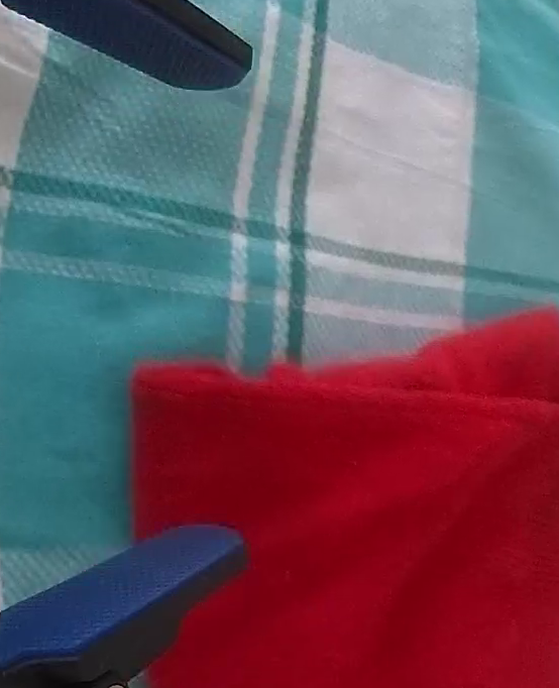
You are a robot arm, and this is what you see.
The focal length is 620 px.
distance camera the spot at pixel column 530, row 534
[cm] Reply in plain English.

The spot at pixel column 530, row 534 appears at a camera distance of 24.2 centimetres.

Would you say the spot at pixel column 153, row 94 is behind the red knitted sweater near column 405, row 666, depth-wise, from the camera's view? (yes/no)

no

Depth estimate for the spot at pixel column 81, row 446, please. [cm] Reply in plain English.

From where the picture was taken, the spot at pixel column 81, row 446 is about 16.4 centimetres away.

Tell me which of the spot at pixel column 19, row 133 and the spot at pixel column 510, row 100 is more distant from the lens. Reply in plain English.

Between the spot at pixel column 19, row 133 and the spot at pixel column 510, row 100, the object deeper in the scene is the spot at pixel column 510, row 100.

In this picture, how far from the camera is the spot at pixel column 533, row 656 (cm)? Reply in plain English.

The spot at pixel column 533, row 656 has a depth from the camera of 24.6 centimetres.

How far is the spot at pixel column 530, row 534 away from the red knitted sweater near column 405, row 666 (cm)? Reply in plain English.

The segment joining the spot at pixel column 530, row 534 and the red knitted sweater near column 405, row 666 has a length of 8.1 centimetres.

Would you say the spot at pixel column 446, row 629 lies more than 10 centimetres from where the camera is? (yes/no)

yes

